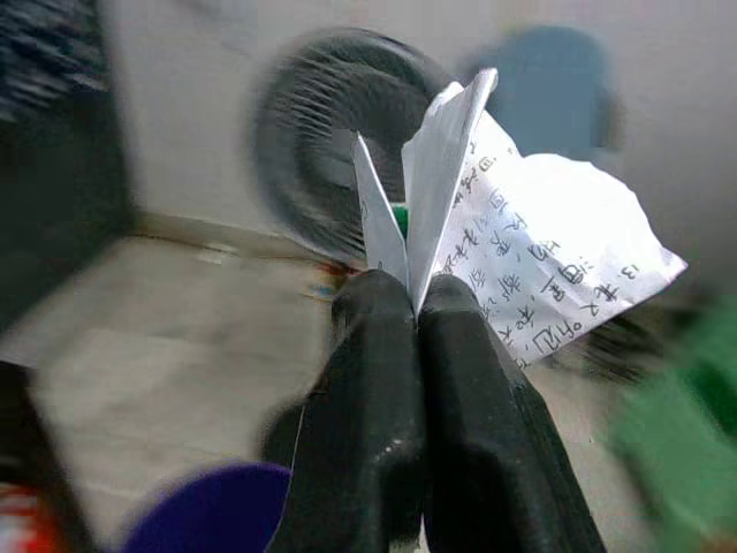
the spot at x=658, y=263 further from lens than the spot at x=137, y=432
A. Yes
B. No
B
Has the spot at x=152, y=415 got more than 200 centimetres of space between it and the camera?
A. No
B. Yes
A
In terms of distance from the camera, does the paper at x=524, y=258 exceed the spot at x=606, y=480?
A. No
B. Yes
A
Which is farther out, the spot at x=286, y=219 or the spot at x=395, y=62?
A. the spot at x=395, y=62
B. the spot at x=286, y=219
B
